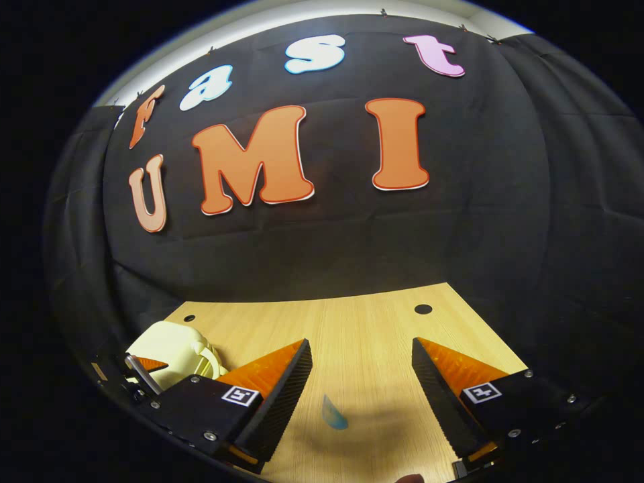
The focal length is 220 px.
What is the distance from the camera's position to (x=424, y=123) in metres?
0.47

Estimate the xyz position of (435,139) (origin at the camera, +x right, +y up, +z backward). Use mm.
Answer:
(305, 336, -484)

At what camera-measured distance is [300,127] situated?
507 millimetres

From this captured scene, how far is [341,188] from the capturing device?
566 mm

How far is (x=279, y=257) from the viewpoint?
0.66 metres

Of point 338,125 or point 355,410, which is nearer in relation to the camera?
point 355,410

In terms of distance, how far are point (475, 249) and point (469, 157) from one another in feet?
1.16

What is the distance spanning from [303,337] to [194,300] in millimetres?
554

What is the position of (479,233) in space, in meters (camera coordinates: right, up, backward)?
(0.516, 0.034, -0.574)

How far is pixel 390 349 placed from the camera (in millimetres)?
430

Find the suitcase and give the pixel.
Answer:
(170, 349)

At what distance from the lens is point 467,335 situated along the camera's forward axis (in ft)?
1.29

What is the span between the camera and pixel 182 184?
588mm

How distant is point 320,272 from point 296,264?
80mm

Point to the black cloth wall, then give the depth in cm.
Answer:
[361,255], 64.1 cm

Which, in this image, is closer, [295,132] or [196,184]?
[295,132]

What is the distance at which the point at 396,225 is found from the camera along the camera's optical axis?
59.6 cm

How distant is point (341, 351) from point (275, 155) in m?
0.60

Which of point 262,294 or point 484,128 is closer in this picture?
point 484,128
